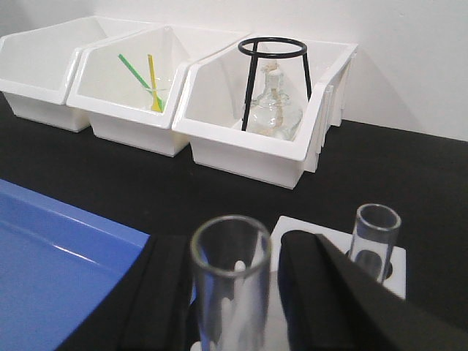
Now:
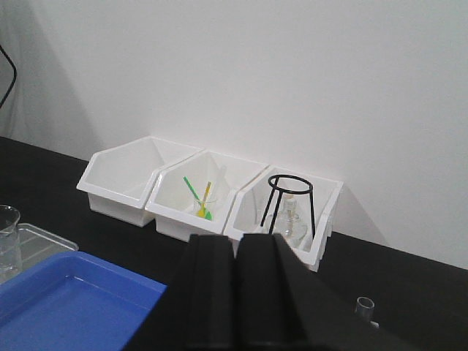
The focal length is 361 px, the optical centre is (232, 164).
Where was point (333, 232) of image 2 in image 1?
[343, 121]
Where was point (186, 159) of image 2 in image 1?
[131, 35]
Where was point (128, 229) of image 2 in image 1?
[57, 136]
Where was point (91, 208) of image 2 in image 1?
[15, 113]
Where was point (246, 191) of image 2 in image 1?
[204, 63]
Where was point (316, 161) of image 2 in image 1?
[316, 17]
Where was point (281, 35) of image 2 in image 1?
out of view
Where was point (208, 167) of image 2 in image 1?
[169, 49]
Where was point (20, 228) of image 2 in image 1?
out of view
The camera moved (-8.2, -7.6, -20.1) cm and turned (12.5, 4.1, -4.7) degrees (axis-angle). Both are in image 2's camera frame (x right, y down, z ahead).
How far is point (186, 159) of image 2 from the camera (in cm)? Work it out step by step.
Same point in image 1: (131, 35)
Lens distortion: small
With the camera's turn undone = (131, 35) rotated by (-12.5, -4.1, 4.7) degrees = (116, 108)
Disparity in x = 116 - 186 = -70 px
Pixels from centre = 116 - 232 = -116 px
Depth = (focal length × move right - pixels from centre × move ahead) / disparity = (361 × (-8.2) - (-116) × (-20.1)) / (-70) = (-2960.2 - 2331.6) / (-70) = -5291.8 / (-70) = 75.6 cm
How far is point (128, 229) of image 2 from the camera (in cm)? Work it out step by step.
Same point in image 1: (57, 136)
Lens distortion: small
With the camera's turn undone = (57, 136) rotated by (-12.5, -4.1, 4.7) degrees = (23, 200)
Disparity in x = 23 - 128 = -105 px
Pixels from centre = 23 - 232 = -209 px
Depth = (focal length × move right - pixels from centre × move ahead) / disparity = (361 × (-8.2) - (-209) × (-20.1)) / (-105) = (-2960.2 - 4200.9) / (-105) = -7161.1 / (-105) = 68.2 cm
